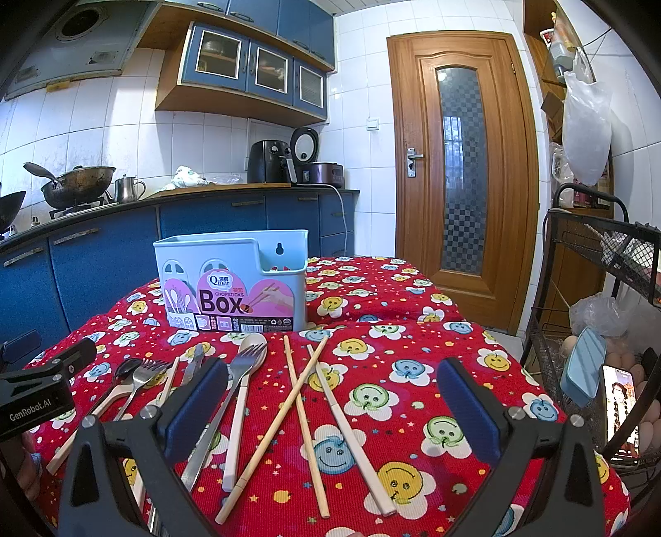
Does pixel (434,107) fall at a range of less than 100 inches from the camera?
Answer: Yes.
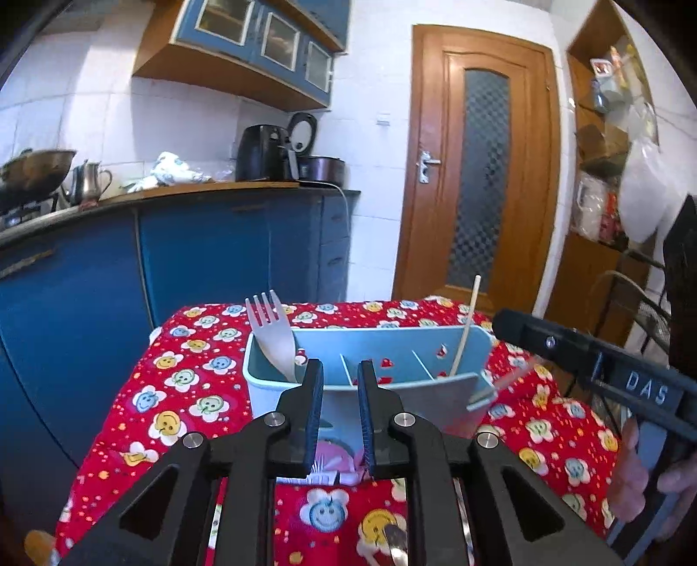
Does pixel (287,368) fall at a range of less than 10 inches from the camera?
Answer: Yes.
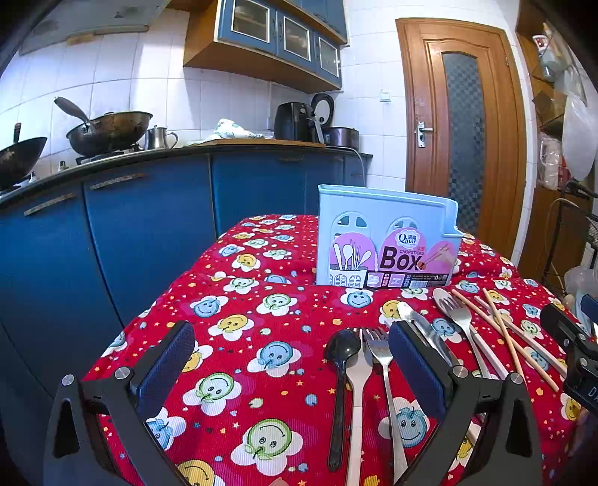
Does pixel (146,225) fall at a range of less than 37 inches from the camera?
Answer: Yes.
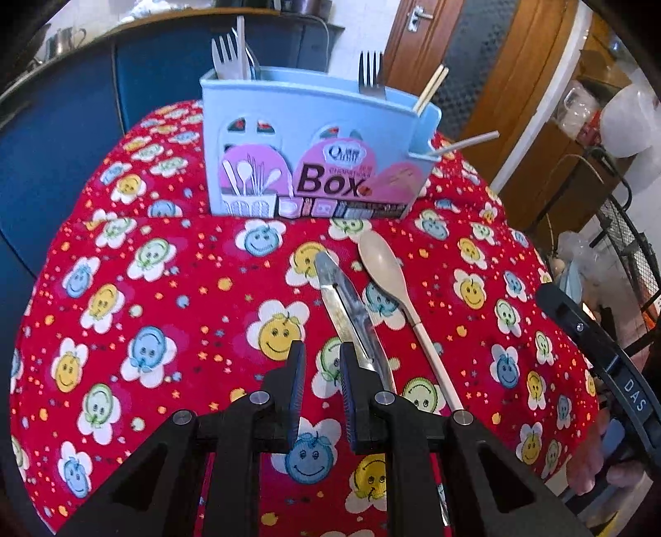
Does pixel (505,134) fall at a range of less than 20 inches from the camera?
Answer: No.
